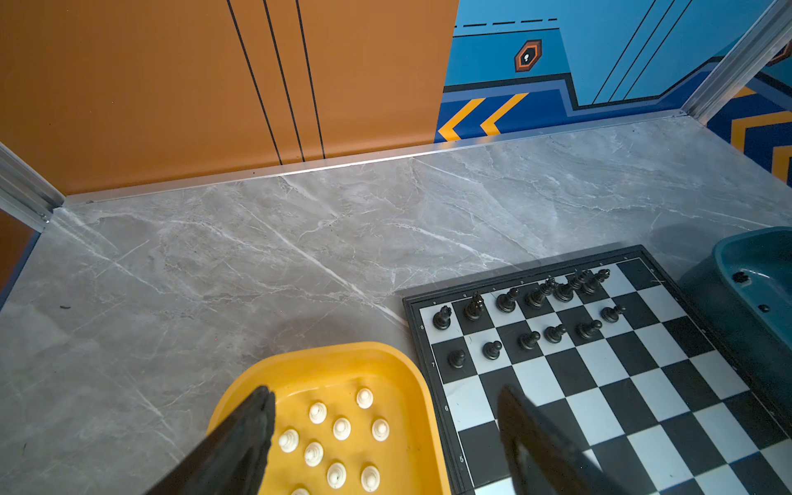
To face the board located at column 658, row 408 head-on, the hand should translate 0.250 m to the right and 0.151 m down.
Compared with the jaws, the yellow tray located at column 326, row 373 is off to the left.
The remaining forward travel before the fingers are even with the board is 0.098 m.
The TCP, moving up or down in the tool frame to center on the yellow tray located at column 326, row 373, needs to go 0.129 m down.
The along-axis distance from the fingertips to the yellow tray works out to 0.119 m.
